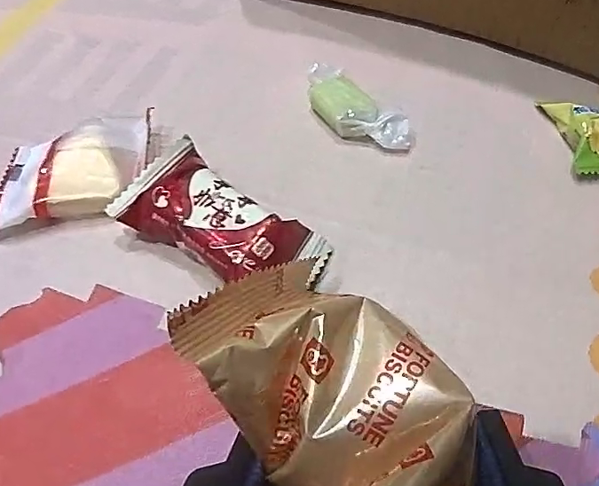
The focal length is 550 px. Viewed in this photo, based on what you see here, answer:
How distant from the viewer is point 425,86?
0.210 meters

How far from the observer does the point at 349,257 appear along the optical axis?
16.2 cm

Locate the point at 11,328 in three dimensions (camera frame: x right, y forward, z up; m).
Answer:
(-0.088, 0.148, -0.024)

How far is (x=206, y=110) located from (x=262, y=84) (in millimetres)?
25

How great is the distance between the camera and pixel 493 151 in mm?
189

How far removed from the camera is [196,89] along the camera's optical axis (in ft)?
0.683

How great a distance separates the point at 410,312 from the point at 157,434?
77 mm

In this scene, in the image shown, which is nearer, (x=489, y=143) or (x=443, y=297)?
(x=443, y=297)

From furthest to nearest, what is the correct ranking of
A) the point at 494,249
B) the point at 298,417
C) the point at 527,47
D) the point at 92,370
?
1. the point at 527,47
2. the point at 494,249
3. the point at 92,370
4. the point at 298,417

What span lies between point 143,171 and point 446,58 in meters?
0.139

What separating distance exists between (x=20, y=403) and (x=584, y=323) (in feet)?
0.548

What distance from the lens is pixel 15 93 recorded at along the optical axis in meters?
0.213

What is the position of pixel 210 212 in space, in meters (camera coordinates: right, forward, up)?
(-0.024, 0.148, 0.008)

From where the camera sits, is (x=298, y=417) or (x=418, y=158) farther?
(x=418, y=158)

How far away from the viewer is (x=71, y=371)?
0.141m

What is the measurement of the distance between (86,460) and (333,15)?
0.210 m

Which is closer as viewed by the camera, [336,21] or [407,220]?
[407,220]

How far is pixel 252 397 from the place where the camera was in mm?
95

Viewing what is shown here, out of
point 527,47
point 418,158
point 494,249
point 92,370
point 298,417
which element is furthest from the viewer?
point 527,47

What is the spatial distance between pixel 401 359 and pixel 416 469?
21mm

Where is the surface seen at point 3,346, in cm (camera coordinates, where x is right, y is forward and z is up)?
(-9.0, 14.5, -2.9)

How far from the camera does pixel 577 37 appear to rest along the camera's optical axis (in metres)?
0.204

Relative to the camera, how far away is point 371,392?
0.318ft
